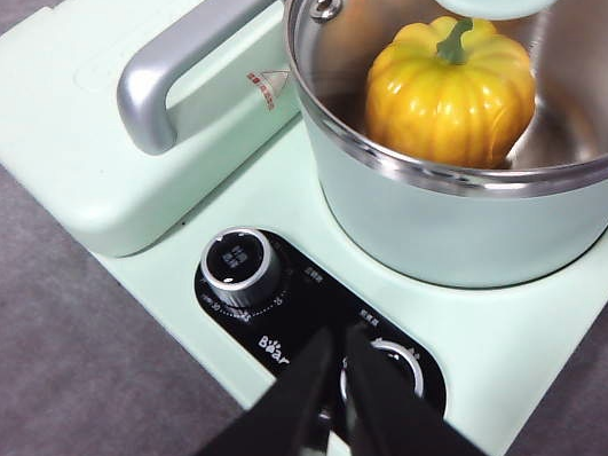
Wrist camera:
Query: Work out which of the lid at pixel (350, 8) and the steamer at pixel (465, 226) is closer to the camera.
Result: The steamer.
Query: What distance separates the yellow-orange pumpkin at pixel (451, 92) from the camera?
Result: 8.6 inches.
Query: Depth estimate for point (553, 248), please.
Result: 8.0 inches.
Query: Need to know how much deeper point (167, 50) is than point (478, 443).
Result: 1.4 inches.
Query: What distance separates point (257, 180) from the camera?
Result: 11.2 inches.
